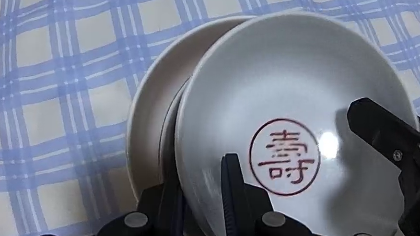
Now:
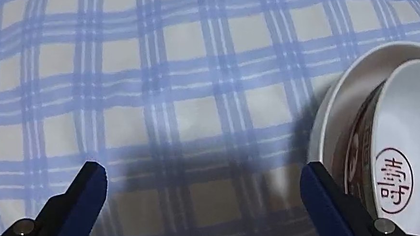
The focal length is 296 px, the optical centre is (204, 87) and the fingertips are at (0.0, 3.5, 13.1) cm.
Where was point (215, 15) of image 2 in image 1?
[64, 18]
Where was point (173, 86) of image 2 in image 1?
[22, 91]
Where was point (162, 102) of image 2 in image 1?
[13, 108]
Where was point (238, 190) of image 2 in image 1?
[83, 190]
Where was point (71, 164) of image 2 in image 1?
out of view
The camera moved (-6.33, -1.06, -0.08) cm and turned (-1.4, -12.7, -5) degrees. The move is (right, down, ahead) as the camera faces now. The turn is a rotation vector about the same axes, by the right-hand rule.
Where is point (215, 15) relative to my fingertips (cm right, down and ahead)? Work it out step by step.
Same point in image 1: (64, 18)
Lens distortion: too large to triangulate
Estimated depth: about 22.1 cm
Right of the camera = (x - centre x) * depth / focal length = (215 - 204) * 22.1 / 296 = 0.8 cm
Down from the camera = (y - centre y) * depth / focal length = (15 - 87) * 22.1 / 296 = -5.4 cm
From the fingertips = (right, down, depth) - fingertips = (0.8, -5.4, 22.1) - (0.0, 3.5, 13.1) = (0.8, -8.9, 9.0) cm
Between the fingers? no
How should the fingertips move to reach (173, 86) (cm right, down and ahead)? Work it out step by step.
Same point in image 1: (22, 91)
Lens distortion: too large to triangulate
Estimated depth: about 20.4 cm
Right of the camera = (x - centre x) * depth / focal length = (173 - 204) * 20.4 / 296 = -2.1 cm
Down from the camera = (y - centre y) * depth / focal length = (86 - 87) * 20.4 / 296 = -0.1 cm
From the fingertips = (right, down, depth) - fingertips = (-2.1, -0.1, 20.4) - (0.0, 3.5, 13.1) = (-2.1, -3.6, 7.3) cm
Between the fingers? no
